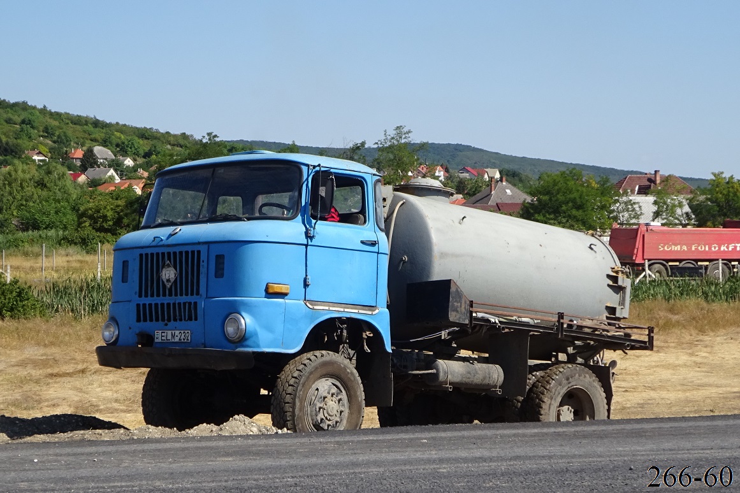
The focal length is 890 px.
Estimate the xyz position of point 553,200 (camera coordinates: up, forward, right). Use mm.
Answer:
(3776, 72312, 14998)

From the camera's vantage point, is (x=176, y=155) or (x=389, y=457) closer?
(x=389, y=457)

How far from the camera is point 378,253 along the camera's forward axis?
897 cm

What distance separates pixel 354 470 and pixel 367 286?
316 cm

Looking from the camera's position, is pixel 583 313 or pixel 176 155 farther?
pixel 176 155

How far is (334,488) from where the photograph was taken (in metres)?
5.20

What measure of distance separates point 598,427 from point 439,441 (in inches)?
82.9

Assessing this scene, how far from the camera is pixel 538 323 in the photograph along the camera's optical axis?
34.1 ft

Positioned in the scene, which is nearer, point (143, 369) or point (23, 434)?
point (23, 434)

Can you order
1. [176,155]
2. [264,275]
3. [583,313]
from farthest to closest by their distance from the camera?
[176,155] → [583,313] → [264,275]

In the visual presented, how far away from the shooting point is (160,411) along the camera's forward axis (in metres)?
8.96

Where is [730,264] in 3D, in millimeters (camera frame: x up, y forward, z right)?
(-807, 40750, 16581)

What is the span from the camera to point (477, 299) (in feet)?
32.8

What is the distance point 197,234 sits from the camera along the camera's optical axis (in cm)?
809

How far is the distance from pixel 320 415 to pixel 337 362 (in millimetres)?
510

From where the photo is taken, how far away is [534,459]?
6.40 metres

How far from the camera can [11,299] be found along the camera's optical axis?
75.2ft

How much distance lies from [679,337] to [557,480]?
22.5 m

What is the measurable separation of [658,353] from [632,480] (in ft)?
65.1

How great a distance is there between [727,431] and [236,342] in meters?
4.59

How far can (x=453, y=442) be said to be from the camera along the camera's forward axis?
7355 mm

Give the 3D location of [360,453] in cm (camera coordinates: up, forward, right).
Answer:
(-153, 651, -7)

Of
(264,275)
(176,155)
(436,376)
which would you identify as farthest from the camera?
(176,155)
